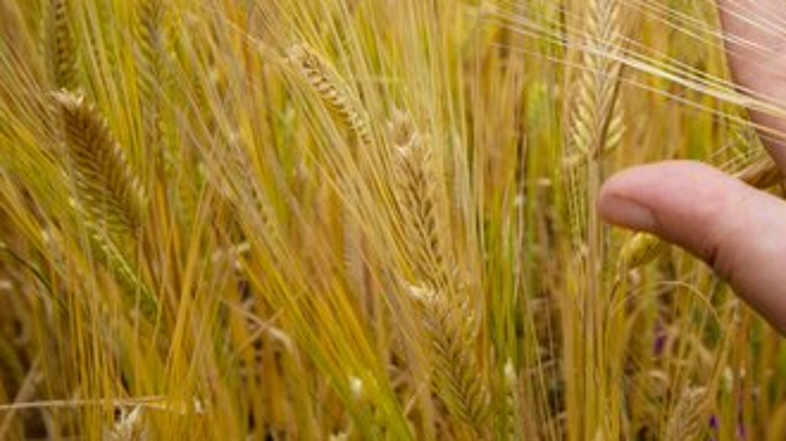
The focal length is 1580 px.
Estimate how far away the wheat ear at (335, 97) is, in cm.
43.5
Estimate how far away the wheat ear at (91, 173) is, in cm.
42.0
